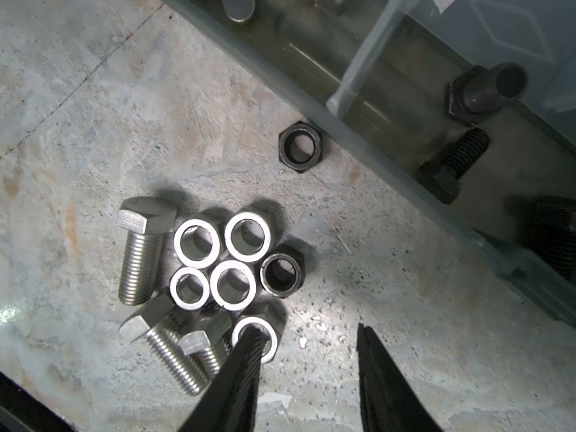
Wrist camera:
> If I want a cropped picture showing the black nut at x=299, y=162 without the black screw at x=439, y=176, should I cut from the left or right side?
right
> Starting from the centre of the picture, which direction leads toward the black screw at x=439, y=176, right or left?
right
